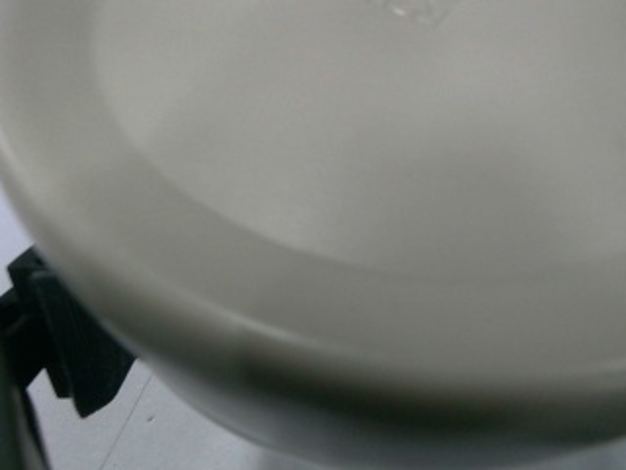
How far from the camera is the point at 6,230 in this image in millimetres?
213

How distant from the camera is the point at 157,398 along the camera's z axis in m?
0.174

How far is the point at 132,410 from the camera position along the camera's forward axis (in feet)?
0.566

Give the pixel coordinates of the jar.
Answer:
(392, 177)

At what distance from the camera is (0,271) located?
0.203 meters

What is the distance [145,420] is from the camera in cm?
17.0

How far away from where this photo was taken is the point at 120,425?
0.170 metres
